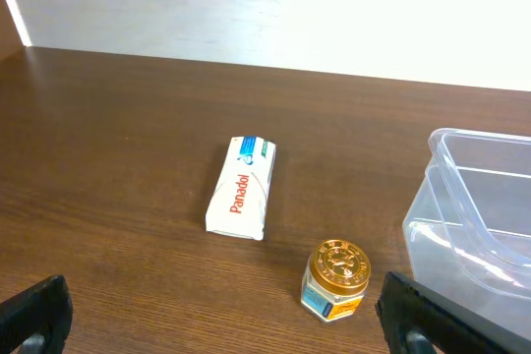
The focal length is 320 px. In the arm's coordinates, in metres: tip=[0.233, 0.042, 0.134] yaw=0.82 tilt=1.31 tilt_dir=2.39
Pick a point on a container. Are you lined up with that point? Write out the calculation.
Container: at (335, 280)
Spot straight below the gripper: below the image
Offset right in the image ≈ 0.073 m
Offset up in the image ≈ 0.063 m
Image right, in the arm's axes = (cos(yaw), sin(yaw)) = (cos(0.82), sin(0.82)) = (0.682, 0.731)
Image up, in the arm's axes = (-sin(yaw), cos(yaw)) = (-0.731, 0.682)
Move = offset right * image right + offset up * image up = 0.073 * (0.682, 0.731) + 0.063 * (-0.731, 0.682) = (0.004, 0.096) m
New position = tip + move = (0.233, 0.042) + (0.004, 0.096) = (0.237, 0.138) m
Distance to move = sqrt(0.004^2 + 0.096^2) = 0.096 m
Lined up (within 0.02 m)? 0.096 >= 0.02, so no
